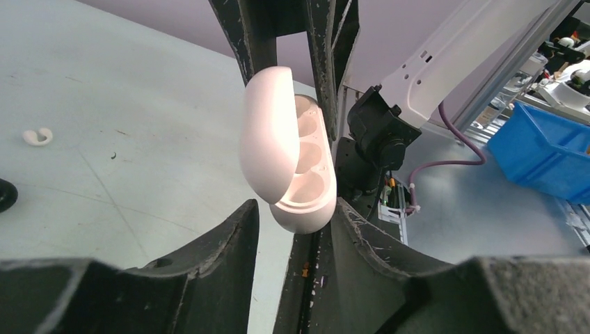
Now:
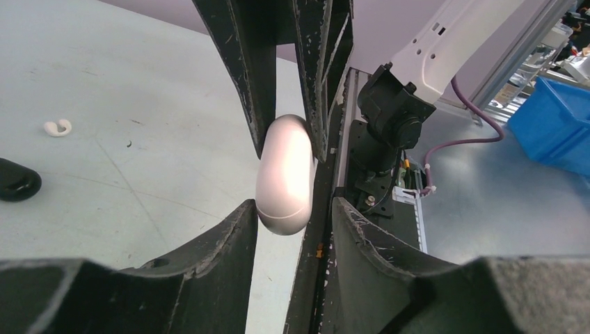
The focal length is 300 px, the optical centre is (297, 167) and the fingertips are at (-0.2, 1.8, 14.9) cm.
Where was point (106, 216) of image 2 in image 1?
[86, 231]
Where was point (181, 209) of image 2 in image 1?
[167, 226]
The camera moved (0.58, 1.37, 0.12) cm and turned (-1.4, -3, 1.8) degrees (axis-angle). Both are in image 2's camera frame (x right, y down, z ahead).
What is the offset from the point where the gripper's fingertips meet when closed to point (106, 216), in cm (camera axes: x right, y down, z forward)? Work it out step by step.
Same point in image 1: (86, 231)
Lens distortion: small, but the point shifts too little to triangulate reliably
Estimated depth ≈ 32.0 cm
Right of the camera ≈ -20.6 cm
Down from the camera ≈ 5.2 cm
Offset = (right, down, depth) − fingertips = (-20.6, 5.2, 32.0) − (-0.2, 1.8, 14.9) = (-20.4, 3.4, 17.1) cm
Would the fingertips close on that exact spot? no
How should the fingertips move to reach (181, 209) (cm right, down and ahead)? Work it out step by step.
Same point in image 1: (167, 226)
Lens distortion: small
Corrected for the turn = (167, 226) rotated by (1.4, 3, -1.8) degrees = (188, 221)
Shift in y = 221 − 209 = 12 px
Pixels from centre = 221 − 167 = 54 px
Depth = (focal length × move down − pixels from centre × move ahead) ÷ shift = (300 × 1.37 − 54 × 0.12) ÷ 12 = (411 − 6.48) ÷ 12 = 404.52 ÷ 12 = 33.7 cm
Right of the camera = (x − centre x) × depth ÷ focal length = (181 − 297) × 33.7 ÷ 300 = -13.0 cm
Down from the camera = (y − centre y) × depth ÷ focal length = (209 − 167) × 33.7 ÷ 300 = 4.7 cm
Offset = (right, down, depth) − fingertips = (-13.0, 4.7, 33.7) − (-0.2, 1.8, 14.9) = (-12.8, 2.9, 18.8) cm
Would the fingertips close on that exact spot? no
